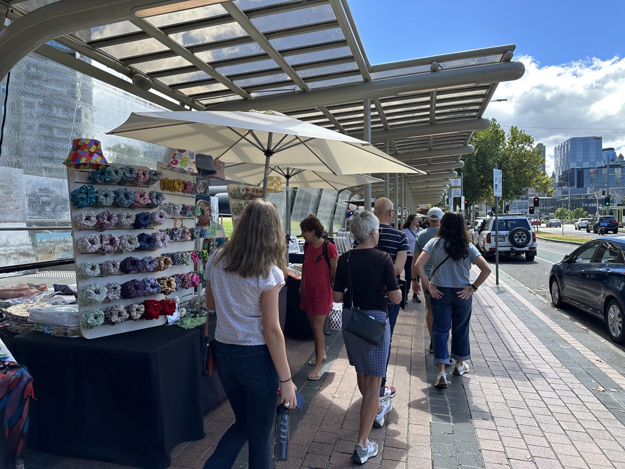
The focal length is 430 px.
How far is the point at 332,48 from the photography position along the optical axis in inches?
247

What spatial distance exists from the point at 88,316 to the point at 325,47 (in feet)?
16.1

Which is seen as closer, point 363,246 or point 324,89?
point 363,246

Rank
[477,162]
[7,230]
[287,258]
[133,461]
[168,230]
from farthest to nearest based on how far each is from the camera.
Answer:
[477,162]
[287,258]
[7,230]
[168,230]
[133,461]

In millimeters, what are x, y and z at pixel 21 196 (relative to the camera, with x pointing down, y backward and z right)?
(-469, -5273, -3561)

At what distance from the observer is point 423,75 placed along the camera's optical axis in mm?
7445

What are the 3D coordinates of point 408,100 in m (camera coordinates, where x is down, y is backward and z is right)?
(-2.95, -9.48, 2.11)

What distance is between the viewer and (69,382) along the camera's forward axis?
10.1 ft

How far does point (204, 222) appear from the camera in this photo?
493 cm

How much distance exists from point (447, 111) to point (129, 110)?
7.41 metres

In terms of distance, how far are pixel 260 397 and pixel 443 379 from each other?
2.90m

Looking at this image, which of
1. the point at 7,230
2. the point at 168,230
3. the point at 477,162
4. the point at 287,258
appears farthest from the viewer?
the point at 477,162

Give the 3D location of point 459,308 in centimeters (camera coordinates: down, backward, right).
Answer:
(79, -465, 158)

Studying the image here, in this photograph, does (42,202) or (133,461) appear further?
(42,202)

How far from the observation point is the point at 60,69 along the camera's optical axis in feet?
18.8

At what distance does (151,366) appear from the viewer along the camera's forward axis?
115 inches

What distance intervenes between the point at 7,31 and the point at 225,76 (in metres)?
3.83

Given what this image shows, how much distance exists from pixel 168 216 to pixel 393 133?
367 inches

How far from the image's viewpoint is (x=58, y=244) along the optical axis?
19.2 ft

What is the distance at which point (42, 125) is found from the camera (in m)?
5.49

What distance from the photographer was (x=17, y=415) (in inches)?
93.4

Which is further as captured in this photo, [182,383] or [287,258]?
[287,258]

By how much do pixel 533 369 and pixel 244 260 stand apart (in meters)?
4.46
